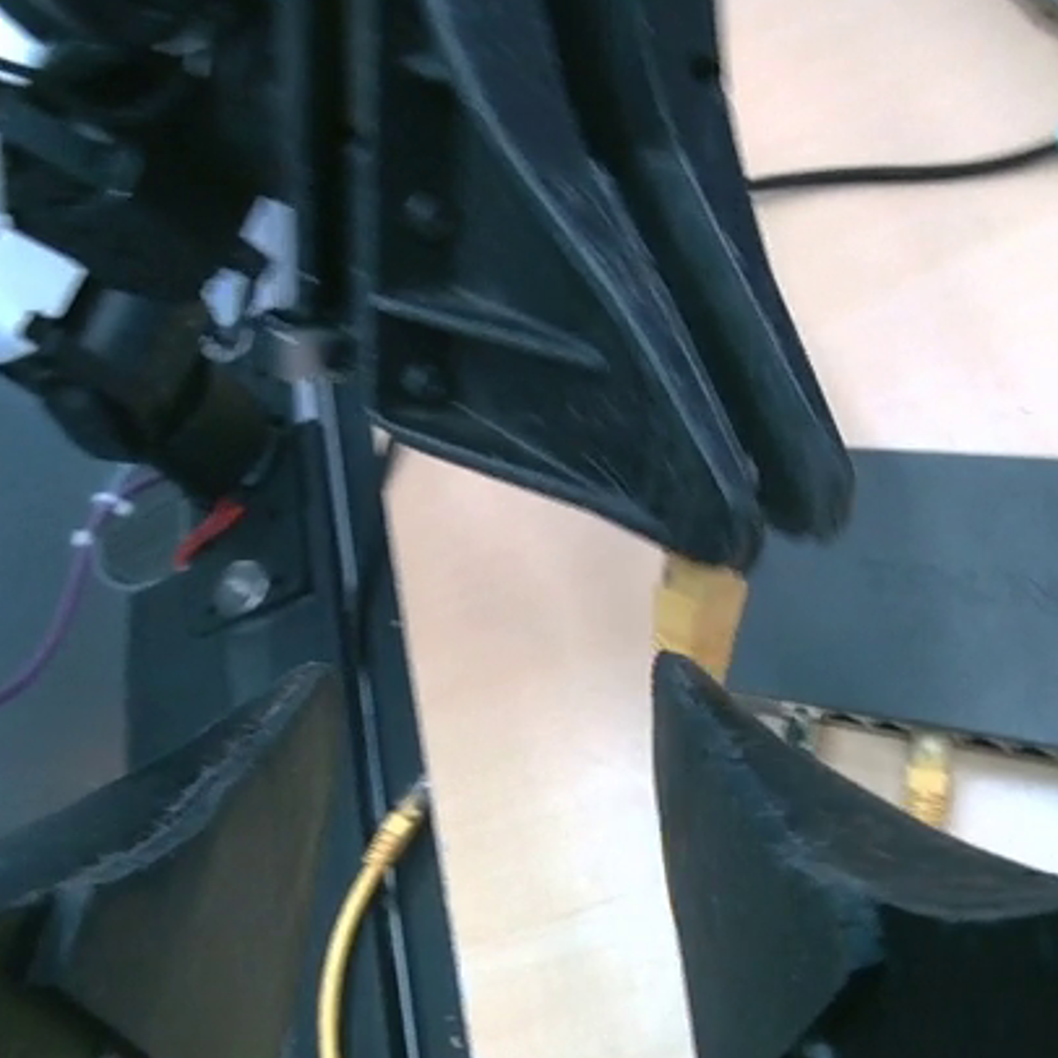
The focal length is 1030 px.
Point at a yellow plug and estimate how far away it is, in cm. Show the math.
Location: (694, 616)
Opposite edges: (655, 606), (736, 627)
Span in pixels = sqrt((736 - 655)**2 + (627 - 606)**2) = 84 px
True span ~ 1.3 cm
Distance from the camera = focal length * true span / span in pixels = 1030 * 1.3 / 84 = 15.9 cm
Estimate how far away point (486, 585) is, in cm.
45.4
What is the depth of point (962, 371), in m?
0.399
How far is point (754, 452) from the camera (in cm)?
16.1
